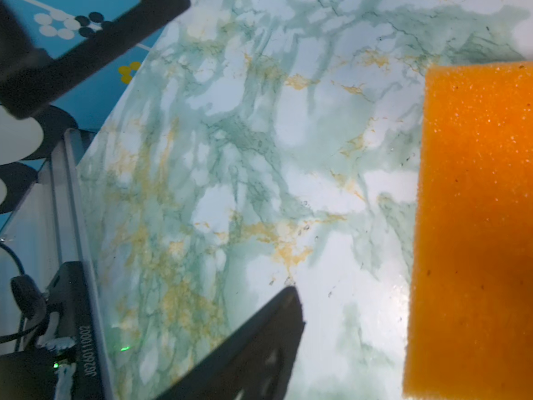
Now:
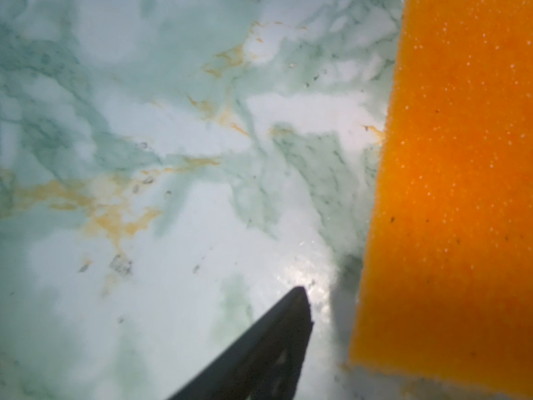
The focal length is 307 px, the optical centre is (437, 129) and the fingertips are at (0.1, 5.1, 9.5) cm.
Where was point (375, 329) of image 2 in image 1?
[422, 367]
